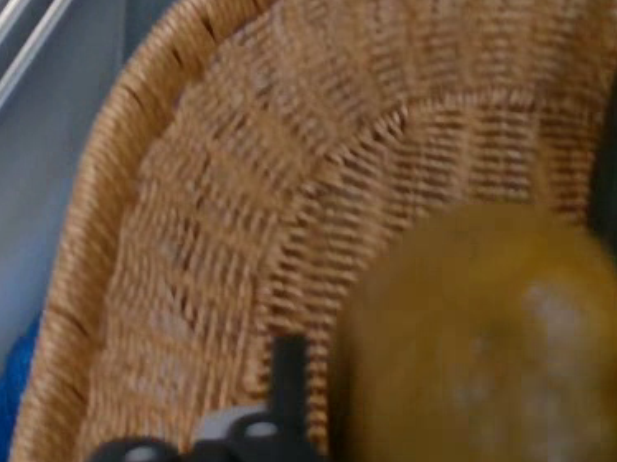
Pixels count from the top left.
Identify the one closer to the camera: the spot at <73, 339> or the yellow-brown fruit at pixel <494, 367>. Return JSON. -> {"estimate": "yellow-brown fruit at pixel <494, 367>"}
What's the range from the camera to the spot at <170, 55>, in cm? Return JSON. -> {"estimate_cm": 33.0}
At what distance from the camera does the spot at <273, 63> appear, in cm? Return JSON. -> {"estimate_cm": 35.3}
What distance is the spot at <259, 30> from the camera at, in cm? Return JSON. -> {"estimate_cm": 34.7}
